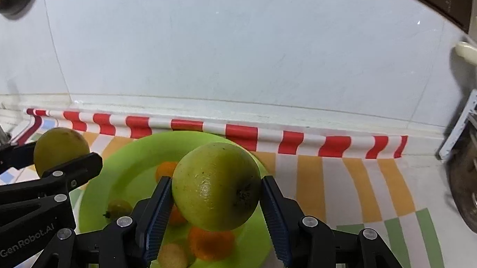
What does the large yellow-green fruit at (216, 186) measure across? Around 44mm
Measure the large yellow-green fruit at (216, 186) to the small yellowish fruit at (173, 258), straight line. Around 114mm
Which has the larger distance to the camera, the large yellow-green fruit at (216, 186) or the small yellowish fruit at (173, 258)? The small yellowish fruit
